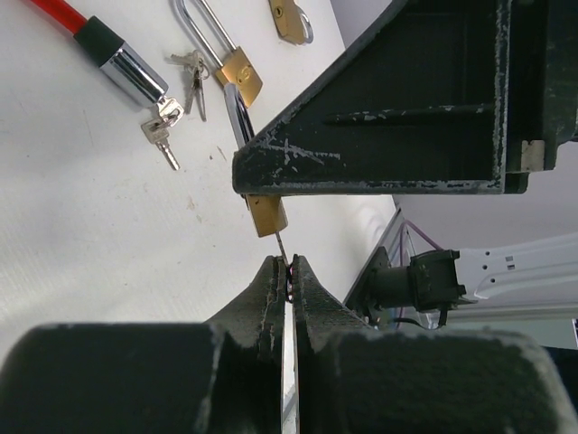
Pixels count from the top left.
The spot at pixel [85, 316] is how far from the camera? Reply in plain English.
Looks like 20.1 cm.
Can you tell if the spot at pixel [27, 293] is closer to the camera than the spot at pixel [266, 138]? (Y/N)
N
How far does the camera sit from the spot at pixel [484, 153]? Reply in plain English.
About 10.1 cm.
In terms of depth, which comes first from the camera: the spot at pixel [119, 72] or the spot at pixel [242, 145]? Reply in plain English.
That's the spot at pixel [242, 145].
